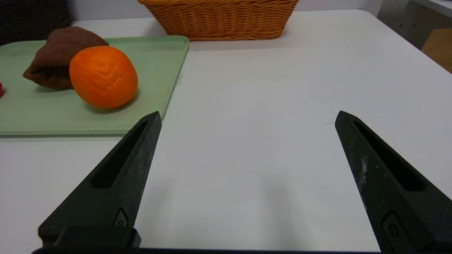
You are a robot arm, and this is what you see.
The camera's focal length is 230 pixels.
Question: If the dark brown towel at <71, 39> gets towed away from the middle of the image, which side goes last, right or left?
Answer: right

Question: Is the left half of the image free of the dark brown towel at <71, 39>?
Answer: no

